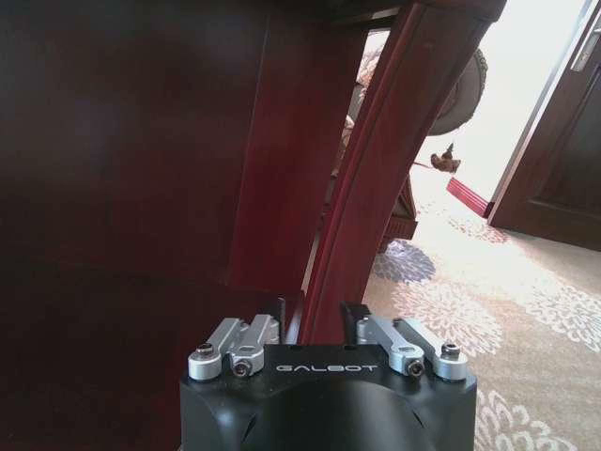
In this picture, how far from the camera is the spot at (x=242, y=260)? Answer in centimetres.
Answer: Looks like 84.3cm.
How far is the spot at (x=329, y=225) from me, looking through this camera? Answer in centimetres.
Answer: 43.7cm, roughly.
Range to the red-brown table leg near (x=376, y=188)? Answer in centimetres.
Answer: The red-brown table leg near (x=376, y=188) sits about 40.3cm away.
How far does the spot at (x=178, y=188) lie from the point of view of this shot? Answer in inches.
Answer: It's about 29.4in away.
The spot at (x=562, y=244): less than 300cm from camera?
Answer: Yes.
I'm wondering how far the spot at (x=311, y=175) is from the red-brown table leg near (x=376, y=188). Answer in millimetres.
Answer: Best guess: 390mm.
